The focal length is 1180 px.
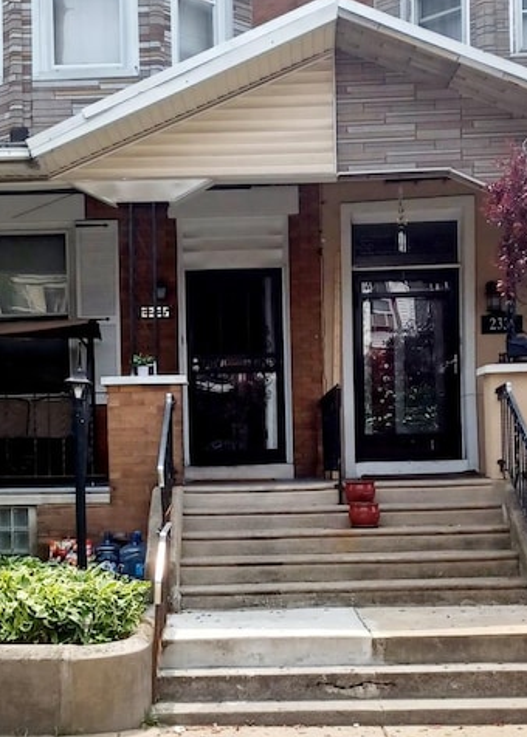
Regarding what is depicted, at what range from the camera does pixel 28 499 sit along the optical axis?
10289 mm

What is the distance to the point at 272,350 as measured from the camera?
12.1 metres

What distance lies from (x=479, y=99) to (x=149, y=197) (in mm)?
2989

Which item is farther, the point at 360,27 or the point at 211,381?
the point at 211,381

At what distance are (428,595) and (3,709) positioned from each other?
3488mm

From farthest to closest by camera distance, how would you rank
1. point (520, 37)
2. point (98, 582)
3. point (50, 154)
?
point (520, 37)
point (50, 154)
point (98, 582)

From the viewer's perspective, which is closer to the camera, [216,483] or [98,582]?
[98,582]

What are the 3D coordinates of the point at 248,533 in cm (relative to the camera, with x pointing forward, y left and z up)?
(979, 12, -135)

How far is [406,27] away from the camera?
383 inches

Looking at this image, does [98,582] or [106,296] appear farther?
[106,296]

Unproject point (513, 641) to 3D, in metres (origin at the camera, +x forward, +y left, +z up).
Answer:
(7.87, -1.62, -1.77)

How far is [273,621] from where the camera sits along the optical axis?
8.47 m

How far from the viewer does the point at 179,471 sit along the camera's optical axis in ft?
35.8

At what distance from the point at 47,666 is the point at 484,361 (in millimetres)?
6265

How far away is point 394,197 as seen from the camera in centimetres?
1190

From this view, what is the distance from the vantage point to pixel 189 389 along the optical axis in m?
12.1

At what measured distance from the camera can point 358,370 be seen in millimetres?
12064

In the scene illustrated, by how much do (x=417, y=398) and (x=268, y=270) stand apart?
1.99 m

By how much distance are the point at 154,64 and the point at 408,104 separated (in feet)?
9.66

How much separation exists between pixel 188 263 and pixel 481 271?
2.94m

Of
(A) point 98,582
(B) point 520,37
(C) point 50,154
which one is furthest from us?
(B) point 520,37

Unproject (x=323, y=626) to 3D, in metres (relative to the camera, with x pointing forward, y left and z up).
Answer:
(8.27, -0.41, -1.77)

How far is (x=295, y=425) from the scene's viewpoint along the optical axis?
11953 millimetres
